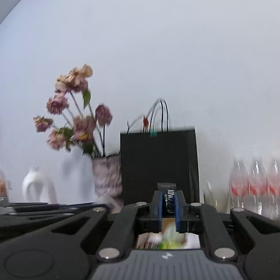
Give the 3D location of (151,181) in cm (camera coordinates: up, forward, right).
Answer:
(-13.3, 62.8, 3.8)

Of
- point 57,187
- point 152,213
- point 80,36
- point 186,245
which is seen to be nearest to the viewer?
point 152,213

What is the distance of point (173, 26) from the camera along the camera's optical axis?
669mm

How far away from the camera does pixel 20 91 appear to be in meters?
1.22

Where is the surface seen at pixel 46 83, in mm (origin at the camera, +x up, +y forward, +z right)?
(334, 1050, -565)

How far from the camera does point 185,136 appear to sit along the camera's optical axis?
56.3 cm

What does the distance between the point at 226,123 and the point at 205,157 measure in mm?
139

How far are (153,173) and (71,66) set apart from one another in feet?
2.35

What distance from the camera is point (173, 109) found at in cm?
69.3

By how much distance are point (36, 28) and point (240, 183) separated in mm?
1574

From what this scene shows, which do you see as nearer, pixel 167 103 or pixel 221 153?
pixel 221 153

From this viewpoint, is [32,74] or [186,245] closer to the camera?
[186,245]

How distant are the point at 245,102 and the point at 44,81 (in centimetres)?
107.2

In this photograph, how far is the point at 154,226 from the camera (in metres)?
0.09

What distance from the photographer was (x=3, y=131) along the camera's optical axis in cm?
140.8

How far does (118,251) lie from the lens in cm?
5.7

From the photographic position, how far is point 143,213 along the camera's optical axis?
98 millimetres

